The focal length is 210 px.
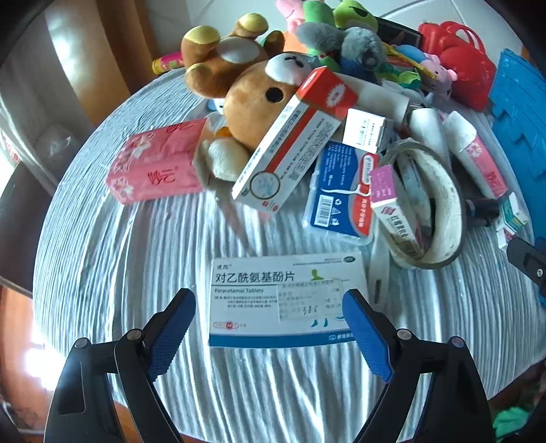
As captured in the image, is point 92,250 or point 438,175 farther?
point 92,250

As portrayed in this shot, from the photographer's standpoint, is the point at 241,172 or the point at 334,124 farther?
the point at 241,172

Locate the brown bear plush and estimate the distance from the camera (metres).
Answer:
(253,99), 0.151 metres

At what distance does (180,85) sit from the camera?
1.306ft

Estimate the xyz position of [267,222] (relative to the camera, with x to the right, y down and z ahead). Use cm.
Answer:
(-0.1, -1.0, 19.2)

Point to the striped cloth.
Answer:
[119, 273]

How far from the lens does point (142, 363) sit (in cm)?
5.4

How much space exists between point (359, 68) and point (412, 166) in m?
0.202

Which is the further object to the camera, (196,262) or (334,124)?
(196,262)

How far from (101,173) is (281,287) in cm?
34.1

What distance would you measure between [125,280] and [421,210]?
11.11 inches

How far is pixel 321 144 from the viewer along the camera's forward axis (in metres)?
0.154

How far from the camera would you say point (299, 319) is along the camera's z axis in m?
0.136

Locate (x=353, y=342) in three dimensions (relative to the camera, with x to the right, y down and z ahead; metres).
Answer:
(0.065, 0.085, 0.137)

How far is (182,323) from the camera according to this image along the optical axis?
0.293 feet

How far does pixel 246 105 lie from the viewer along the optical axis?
0.155 meters

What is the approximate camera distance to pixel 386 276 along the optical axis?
154 mm

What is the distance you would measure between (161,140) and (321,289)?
0.213m

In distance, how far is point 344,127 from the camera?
150 mm
